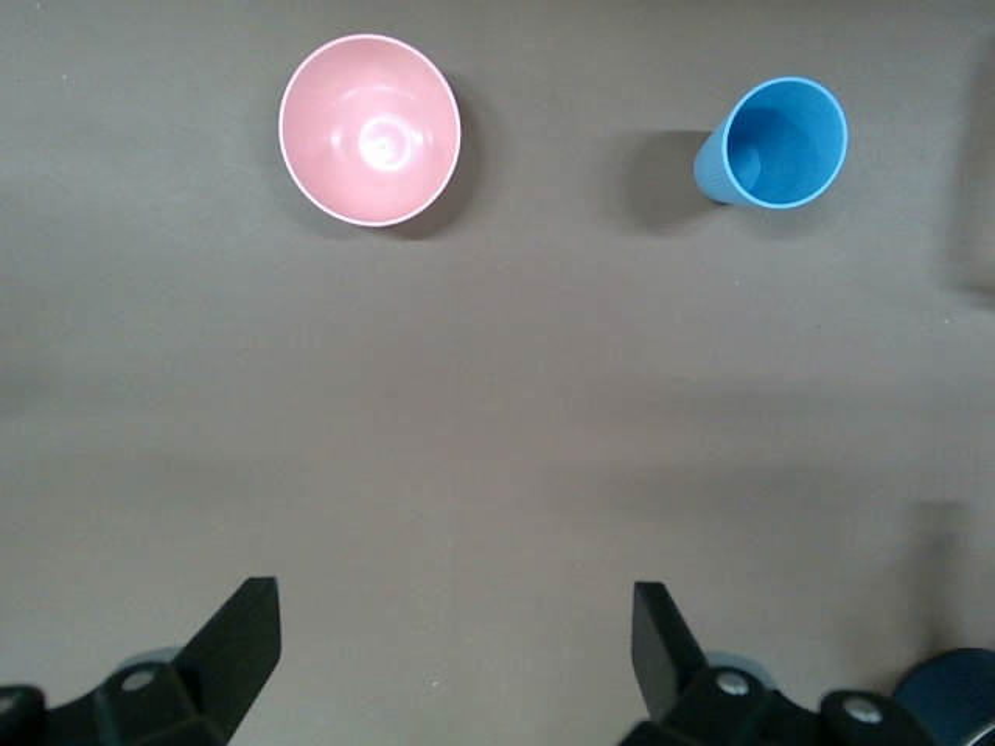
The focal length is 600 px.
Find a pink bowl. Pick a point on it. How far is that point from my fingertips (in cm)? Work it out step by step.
Where the fingertips would meet: at (461, 594), depth ≈ 16.4 cm
Pink bowl: at (367, 109), depth ≈ 47.5 cm
Ahead = object depth - fingertip depth = 47.5 - 16.4 = 31.1 cm
Right of the fingertips ≈ -9.5 cm
Down from the fingertips ≈ -27.1 cm
Total distance = √(ahead² + right² + down²) = √(31.1² + (-9.5)² + (-27.1)²) = 42.3 cm
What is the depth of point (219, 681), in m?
0.118
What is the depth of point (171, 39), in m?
0.482
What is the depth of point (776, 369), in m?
0.522
